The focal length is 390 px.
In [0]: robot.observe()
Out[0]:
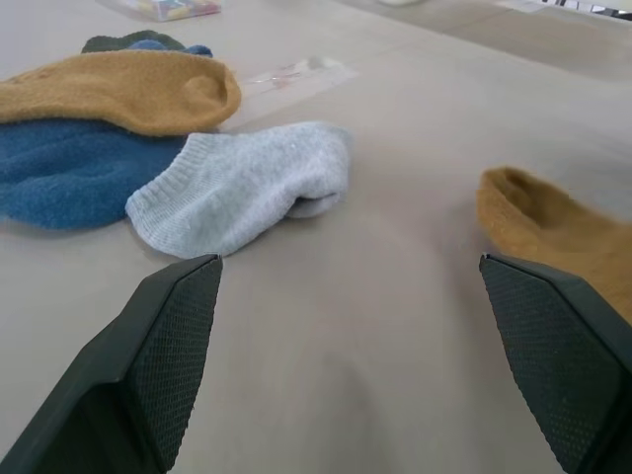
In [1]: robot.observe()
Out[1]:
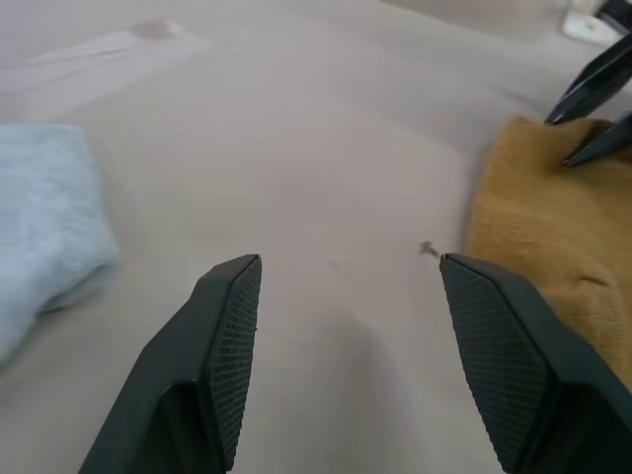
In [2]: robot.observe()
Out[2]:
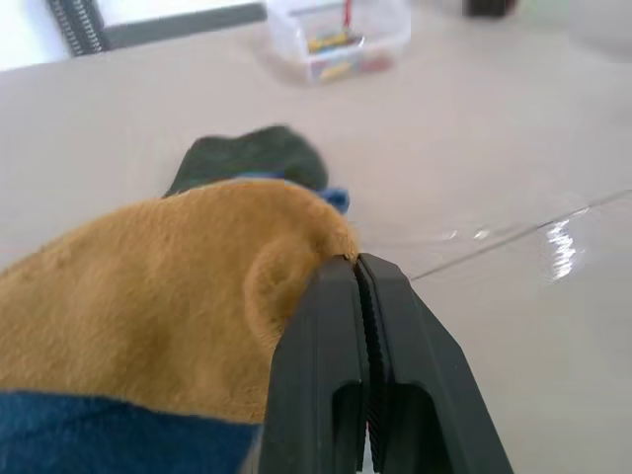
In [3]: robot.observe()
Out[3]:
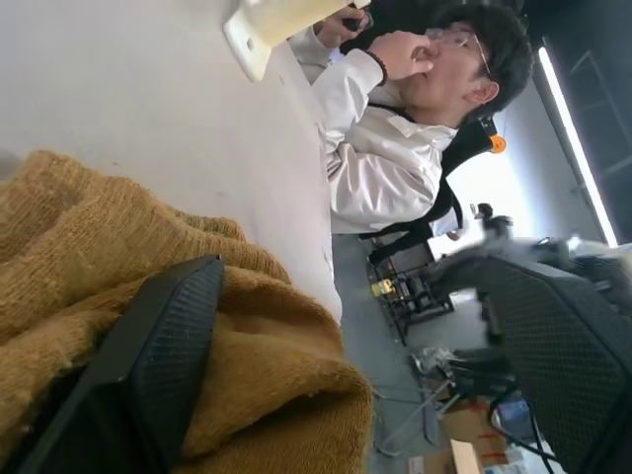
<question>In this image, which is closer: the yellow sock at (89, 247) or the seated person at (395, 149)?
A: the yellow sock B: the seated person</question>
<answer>A</answer>
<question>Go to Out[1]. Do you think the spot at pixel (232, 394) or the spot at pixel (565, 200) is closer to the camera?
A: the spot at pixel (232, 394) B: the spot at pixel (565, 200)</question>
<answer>A</answer>
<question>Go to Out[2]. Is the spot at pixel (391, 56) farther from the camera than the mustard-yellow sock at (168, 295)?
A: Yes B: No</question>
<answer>A</answer>
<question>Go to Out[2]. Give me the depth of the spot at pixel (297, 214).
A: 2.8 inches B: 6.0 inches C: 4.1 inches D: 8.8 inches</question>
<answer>C</answer>
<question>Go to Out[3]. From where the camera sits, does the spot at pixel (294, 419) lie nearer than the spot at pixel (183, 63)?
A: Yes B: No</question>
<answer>A</answer>
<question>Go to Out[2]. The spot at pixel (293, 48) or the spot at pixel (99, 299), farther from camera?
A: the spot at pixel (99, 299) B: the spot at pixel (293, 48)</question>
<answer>B</answer>
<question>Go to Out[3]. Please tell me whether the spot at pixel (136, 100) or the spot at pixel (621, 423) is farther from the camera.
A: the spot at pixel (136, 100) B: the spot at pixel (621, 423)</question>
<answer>A</answer>
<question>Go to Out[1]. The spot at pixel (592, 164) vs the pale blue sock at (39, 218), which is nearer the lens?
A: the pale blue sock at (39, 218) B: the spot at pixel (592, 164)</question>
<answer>A</answer>
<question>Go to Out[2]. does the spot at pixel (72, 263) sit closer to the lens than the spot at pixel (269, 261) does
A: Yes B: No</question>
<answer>B</answer>
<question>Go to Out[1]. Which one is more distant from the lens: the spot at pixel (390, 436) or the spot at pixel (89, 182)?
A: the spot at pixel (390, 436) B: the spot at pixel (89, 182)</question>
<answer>B</answer>
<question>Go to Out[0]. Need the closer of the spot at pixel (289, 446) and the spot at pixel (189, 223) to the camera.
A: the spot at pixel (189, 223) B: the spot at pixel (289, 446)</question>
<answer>B</answer>
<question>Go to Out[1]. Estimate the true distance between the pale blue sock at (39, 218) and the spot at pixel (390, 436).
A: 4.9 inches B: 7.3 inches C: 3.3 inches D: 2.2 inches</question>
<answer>A</answer>
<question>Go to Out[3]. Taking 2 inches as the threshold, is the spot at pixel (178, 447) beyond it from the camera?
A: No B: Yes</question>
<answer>B</answer>
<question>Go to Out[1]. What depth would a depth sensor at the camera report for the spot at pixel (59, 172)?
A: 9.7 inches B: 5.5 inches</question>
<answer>B</answer>
